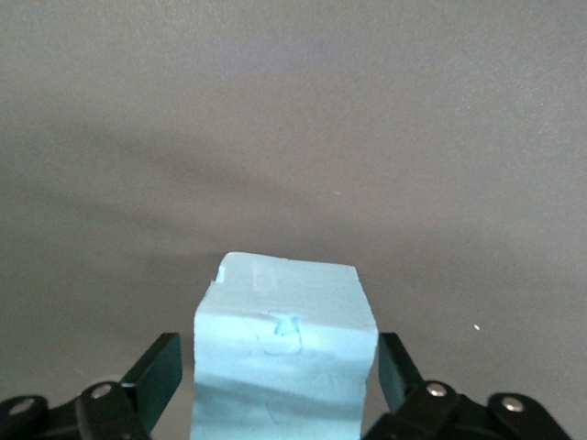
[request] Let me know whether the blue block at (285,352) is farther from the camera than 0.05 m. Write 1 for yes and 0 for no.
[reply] 1
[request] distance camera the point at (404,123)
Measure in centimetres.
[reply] That's 15.1 cm.
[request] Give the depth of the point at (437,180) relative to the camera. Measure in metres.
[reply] Looks like 0.158 m.
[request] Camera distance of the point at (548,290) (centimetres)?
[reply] I'd say 17.2 cm.
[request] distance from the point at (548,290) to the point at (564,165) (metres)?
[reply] Close to 0.061 m.
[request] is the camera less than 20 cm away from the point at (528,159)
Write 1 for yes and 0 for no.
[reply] 1
